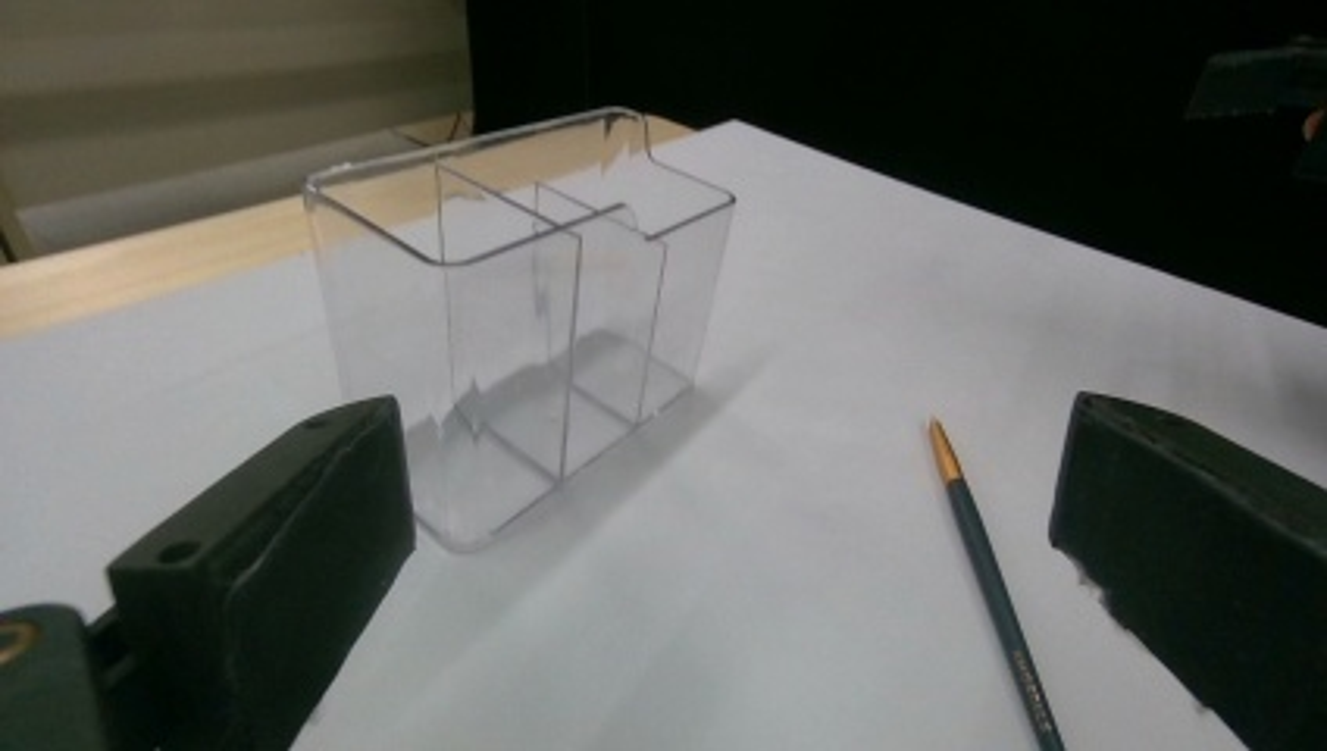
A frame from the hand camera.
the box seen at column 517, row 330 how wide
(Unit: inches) ~5.2 inches.
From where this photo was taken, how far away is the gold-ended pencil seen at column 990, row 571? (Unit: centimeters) ~22.4 centimeters.
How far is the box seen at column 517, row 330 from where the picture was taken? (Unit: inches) ~6.9 inches.
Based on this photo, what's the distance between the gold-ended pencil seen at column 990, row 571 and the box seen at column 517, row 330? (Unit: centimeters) ~17.2 centimeters.
